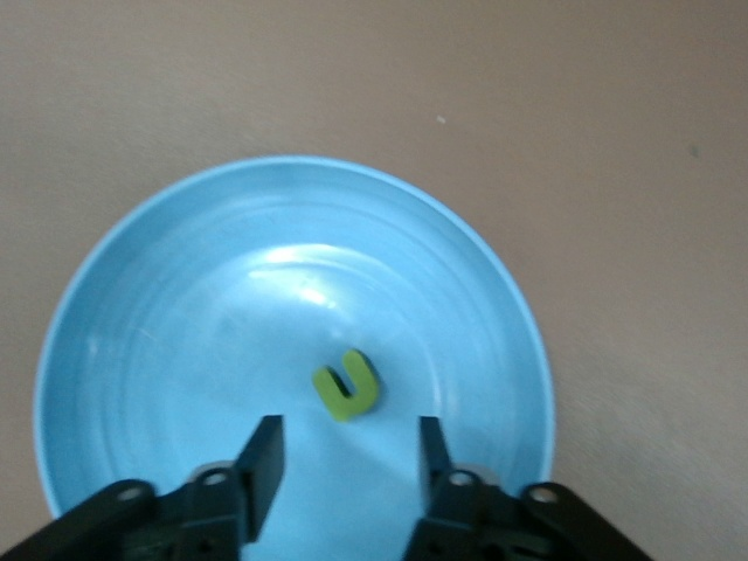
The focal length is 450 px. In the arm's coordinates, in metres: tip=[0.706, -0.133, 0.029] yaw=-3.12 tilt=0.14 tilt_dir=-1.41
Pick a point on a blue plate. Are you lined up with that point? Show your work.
Blue plate: pixel (269, 265)
Going straight down, the gripper lands at: (355, 434)
Offset right in the image ≈ -0.034 m
Offset up in the image ≈ 0.073 m
Image right, in the arm's axes = (cos(yaw), sin(yaw)) = (cos(-3.12), sin(-3.12)) = (-1.000, -0.022)
Image up, in the arm's axes = (-sin(yaw), cos(yaw)) = (0.022, -1.000)
Move = offset right × image right + offset up × image up = -0.034 × (-1.000, -0.022) + 0.073 × (0.022, -1.000) = (0.036, -0.072) m
Target = tip + move = (0.706, -0.133) + (0.036, -0.072) = (0.742, -0.205) m
Distance to move = √(0.036² + (-0.072)²) = 0.080 m
Lined up (within 0.02 m)? 0.080 ≥ 0.02, so no
